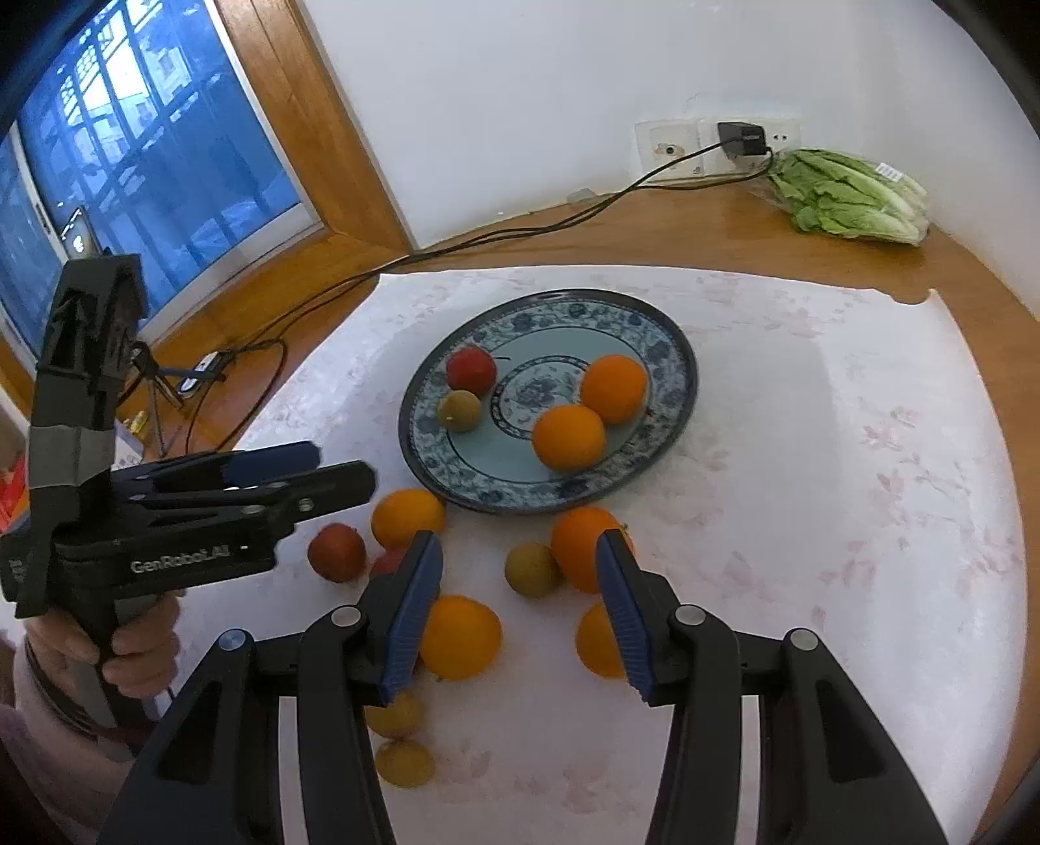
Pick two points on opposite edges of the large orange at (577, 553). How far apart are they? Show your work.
Physical size ≈ 3.1 cm
Edge pixels: (567, 580), (596, 507)
Apparent size = √((596 - 567)² + (580 - 507)²) = 79 px
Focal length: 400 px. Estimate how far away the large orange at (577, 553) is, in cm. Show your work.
Depth = focal length · physical size / apparent size = 400 · 3.1 / 79 = 15.7 cm
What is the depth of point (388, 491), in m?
0.228
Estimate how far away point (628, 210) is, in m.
0.411
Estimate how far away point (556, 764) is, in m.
0.118
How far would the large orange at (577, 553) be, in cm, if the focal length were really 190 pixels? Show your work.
Depth = focal length · physical size / apparent size = 190 · 3.1 / 79 = 7.5 cm
